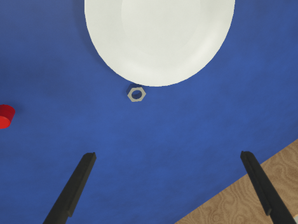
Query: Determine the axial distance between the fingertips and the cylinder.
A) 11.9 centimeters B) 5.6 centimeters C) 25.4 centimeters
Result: A
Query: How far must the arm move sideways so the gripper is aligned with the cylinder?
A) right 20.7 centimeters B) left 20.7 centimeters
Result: B
